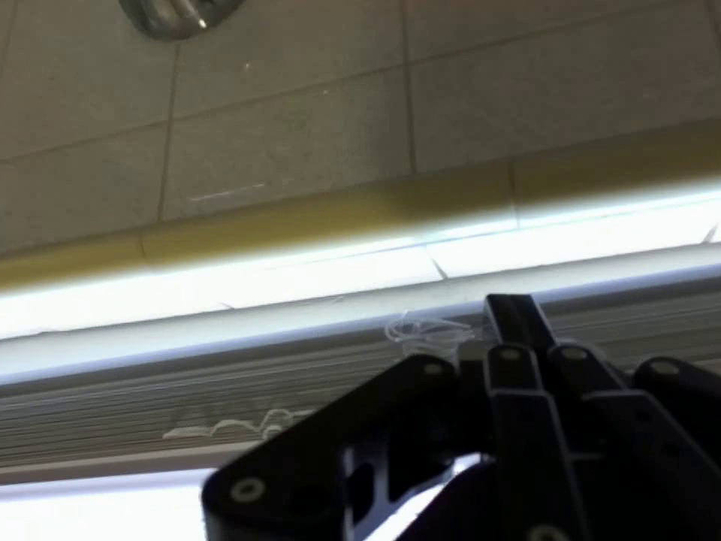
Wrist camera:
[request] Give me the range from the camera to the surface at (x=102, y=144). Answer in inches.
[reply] 10 inches
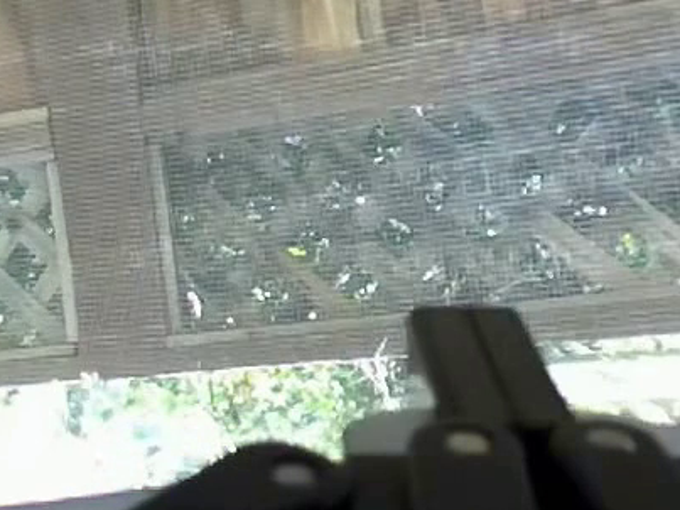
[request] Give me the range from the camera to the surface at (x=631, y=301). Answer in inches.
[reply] 61 inches
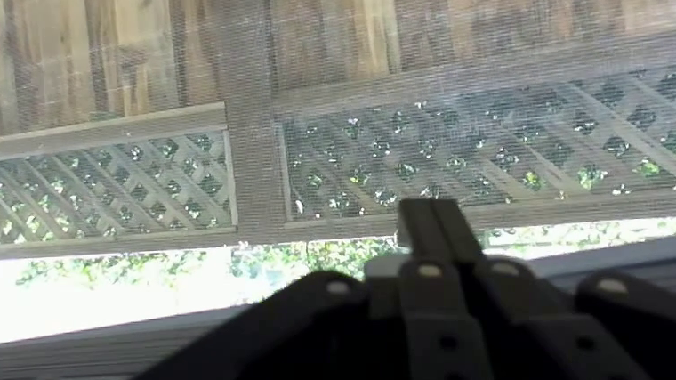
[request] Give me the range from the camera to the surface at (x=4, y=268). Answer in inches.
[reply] 82 inches
